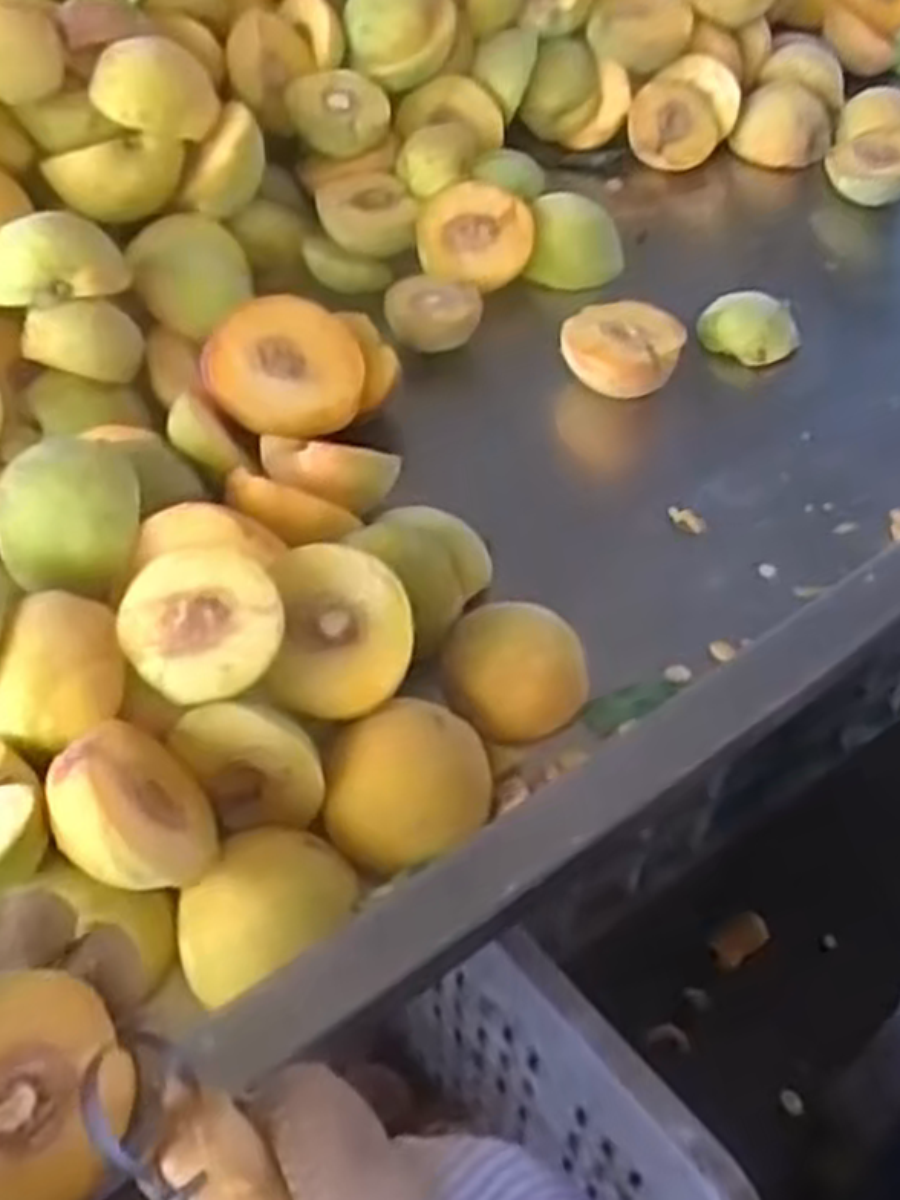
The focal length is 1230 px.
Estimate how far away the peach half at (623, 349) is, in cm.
63.7
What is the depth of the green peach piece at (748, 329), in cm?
66.2
